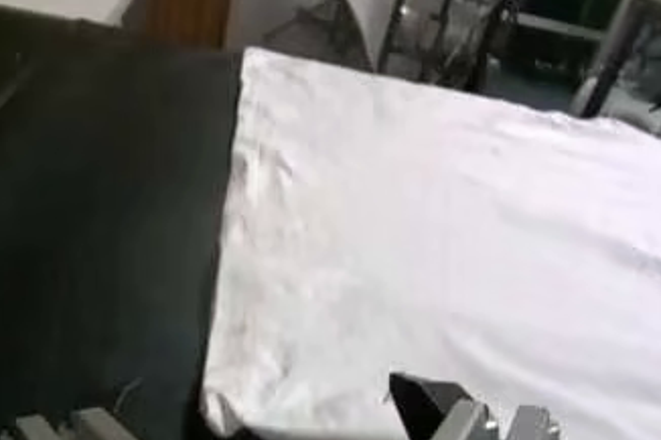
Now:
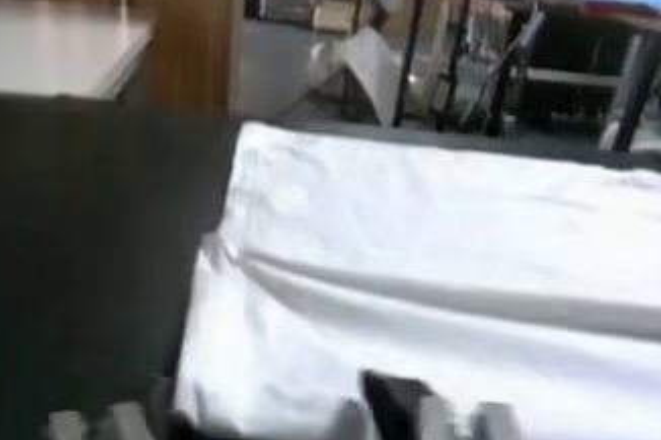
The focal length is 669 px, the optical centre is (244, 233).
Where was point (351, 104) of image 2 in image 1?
[341, 31]
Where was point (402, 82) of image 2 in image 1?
[394, 14]
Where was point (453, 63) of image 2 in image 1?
[446, 3]
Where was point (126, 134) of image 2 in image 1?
[141, 65]
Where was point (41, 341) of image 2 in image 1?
[84, 245]
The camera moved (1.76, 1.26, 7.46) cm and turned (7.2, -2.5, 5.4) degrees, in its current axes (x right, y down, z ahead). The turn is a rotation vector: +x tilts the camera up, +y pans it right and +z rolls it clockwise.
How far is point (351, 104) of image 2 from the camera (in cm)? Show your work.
Match in image 1: (341, 31)
Lens distortion: small
Corrected for the turn = (341, 31) rotated by (-7.2, 2.5, -5.4) degrees = (352, 109)
Parallax in y = 109 - 104 = 5 px, too small to triangulate
Estimated depth ~ 359.5 cm
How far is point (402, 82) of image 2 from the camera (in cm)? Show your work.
Match in image 1: (394, 14)
Lens distortion: small
Corrected for the turn = (394, 14) rotated by (-7.2, 2.5, -5.4) degrees = (402, 88)
Parallax in y = 88 - 82 = 6 px, too small to triangulate
Estimated depth ~ 337.8 cm
